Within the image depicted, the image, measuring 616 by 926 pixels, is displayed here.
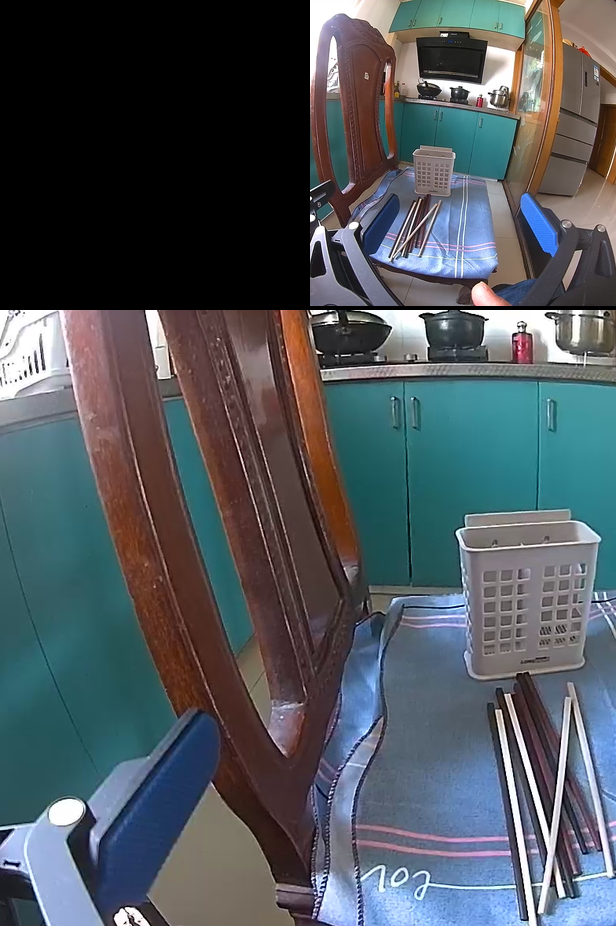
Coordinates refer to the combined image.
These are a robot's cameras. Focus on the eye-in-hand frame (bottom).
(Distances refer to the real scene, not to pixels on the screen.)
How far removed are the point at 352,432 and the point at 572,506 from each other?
76.1 cm

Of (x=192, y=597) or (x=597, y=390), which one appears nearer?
(x=192, y=597)

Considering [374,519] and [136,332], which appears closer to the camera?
[136,332]

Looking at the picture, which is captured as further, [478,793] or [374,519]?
[374,519]

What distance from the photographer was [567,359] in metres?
1.509

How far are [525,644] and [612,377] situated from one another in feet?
3.954

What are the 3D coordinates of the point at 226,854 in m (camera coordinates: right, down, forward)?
(-0.171, 0.440, 0.828)

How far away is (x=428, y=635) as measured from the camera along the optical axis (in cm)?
58.8

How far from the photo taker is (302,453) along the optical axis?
448 mm

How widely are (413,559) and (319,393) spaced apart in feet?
3.787

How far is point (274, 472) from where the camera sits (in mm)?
381

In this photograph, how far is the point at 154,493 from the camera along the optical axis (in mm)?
212

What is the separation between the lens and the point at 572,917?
0.793 feet

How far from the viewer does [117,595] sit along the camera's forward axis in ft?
2.744

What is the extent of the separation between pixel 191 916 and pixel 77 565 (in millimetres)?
608

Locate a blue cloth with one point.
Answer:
(452, 824)

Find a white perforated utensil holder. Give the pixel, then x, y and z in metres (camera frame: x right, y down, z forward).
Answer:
(526, 592), at (0.219, -0.024, 0.452)

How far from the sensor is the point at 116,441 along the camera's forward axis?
19.4cm

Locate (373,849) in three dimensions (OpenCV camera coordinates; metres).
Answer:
(0.041, 0.171, 0.328)
